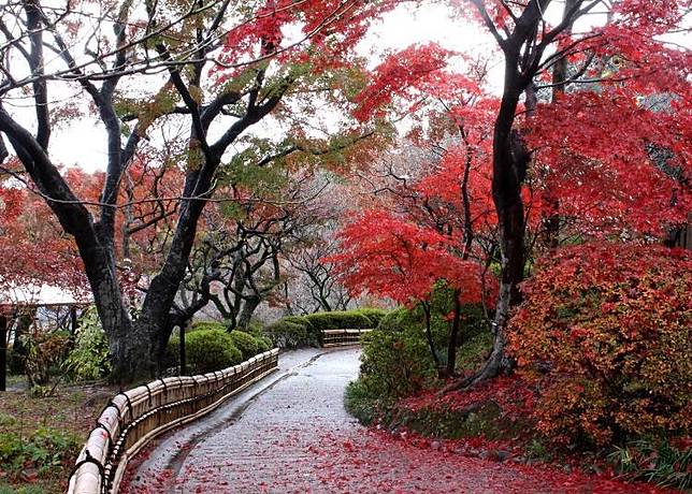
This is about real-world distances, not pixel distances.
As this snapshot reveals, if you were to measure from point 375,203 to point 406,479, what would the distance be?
16.6 metres

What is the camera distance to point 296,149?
14961 mm

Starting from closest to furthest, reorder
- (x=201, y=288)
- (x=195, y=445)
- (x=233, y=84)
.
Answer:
(x=195, y=445), (x=233, y=84), (x=201, y=288)

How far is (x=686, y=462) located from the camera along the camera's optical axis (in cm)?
675

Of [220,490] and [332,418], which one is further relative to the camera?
[332,418]

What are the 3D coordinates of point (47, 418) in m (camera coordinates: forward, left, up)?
(10.75, 4.58, -2.63)

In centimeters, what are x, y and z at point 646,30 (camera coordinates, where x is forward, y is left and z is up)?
(847, -363, 262)

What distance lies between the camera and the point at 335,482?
749cm

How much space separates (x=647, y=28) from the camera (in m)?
8.47

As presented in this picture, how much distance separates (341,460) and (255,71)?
22.2 ft

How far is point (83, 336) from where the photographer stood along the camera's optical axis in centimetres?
1599

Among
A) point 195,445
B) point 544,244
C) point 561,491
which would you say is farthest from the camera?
point 544,244

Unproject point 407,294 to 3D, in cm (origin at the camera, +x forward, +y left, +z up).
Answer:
(1225, -108, -84)

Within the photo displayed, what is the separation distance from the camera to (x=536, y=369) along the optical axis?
32.5 feet

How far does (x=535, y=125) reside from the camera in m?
9.65

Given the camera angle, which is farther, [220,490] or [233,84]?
[233,84]

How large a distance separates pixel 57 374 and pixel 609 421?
524 inches

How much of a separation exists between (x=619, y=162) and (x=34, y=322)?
11.5 meters

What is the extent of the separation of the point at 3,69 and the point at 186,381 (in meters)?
8.93

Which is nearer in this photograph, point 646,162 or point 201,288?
point 646,162

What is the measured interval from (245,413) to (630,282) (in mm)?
9230

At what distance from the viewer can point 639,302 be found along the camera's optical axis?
288 inches

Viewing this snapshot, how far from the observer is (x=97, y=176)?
80.5 ft
